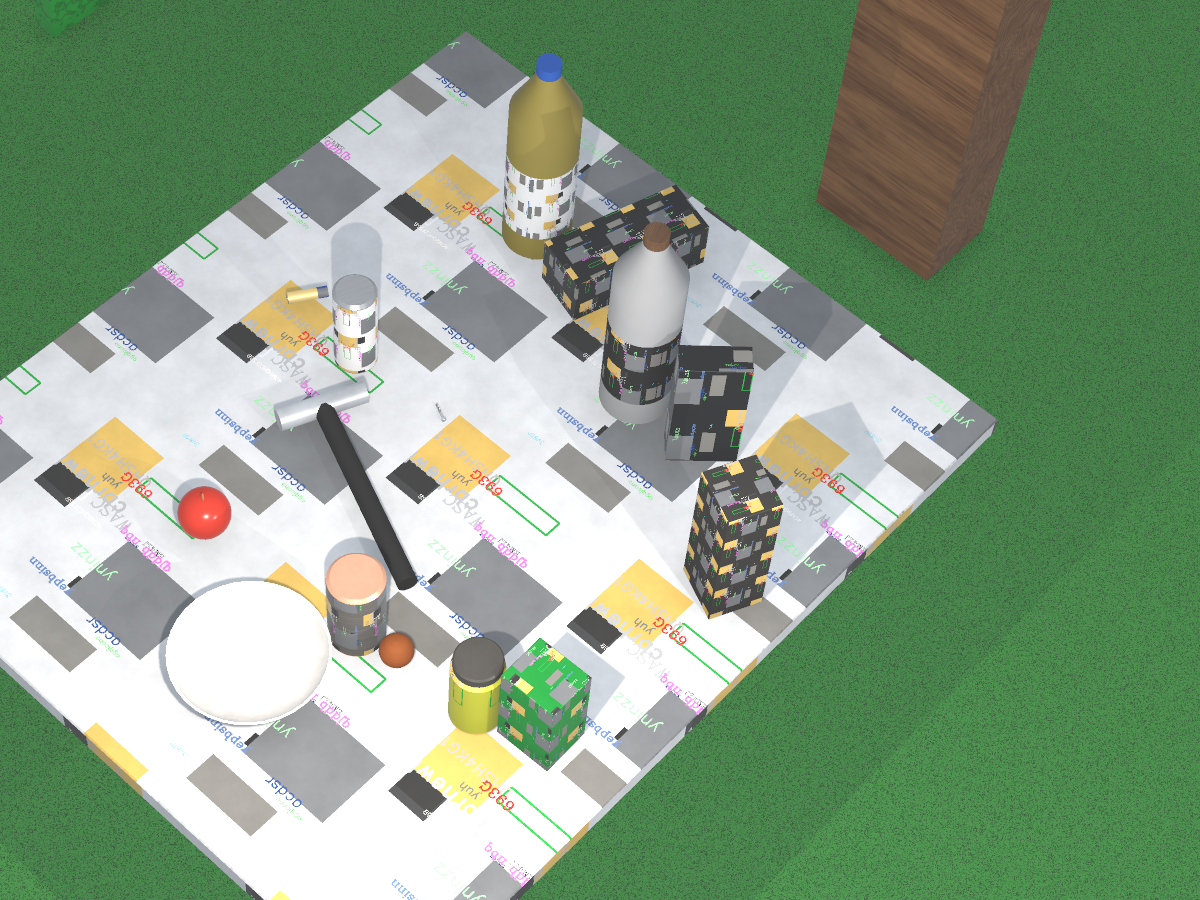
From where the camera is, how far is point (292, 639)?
9.482 ft

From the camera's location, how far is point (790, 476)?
10.071ft

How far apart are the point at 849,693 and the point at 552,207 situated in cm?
114.8

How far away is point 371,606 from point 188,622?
0.22 metres

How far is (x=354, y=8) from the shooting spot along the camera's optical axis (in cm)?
469.0

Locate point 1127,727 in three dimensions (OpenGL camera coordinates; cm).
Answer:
(80.9, -42.5, -396.9)

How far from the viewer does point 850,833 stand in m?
3.84

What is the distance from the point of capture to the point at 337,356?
3093mm

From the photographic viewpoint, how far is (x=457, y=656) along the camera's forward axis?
276.4 cm

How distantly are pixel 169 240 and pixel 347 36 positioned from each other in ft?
1.82

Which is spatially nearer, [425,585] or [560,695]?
[560,695]

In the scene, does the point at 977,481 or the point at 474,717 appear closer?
the point at 474,717

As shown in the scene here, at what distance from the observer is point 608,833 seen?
12.500ft

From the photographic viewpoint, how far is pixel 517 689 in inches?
107.95

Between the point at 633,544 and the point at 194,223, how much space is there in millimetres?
1643

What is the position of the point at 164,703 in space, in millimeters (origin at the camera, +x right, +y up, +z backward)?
(-479, -279, -2845)
